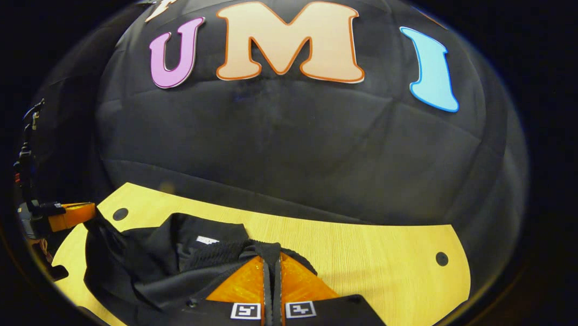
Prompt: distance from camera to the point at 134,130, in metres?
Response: Maybe 0.523 metres.

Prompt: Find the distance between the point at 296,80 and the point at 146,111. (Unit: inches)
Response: My estimate is 21.7 inches.

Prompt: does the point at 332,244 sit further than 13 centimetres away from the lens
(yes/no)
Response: yes

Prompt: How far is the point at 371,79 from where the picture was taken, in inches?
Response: Close to 13.4 inches.

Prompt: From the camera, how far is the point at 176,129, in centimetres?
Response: Depth: 49.6 centimetres.

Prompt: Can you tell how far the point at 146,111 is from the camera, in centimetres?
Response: 48.6 centimetres.

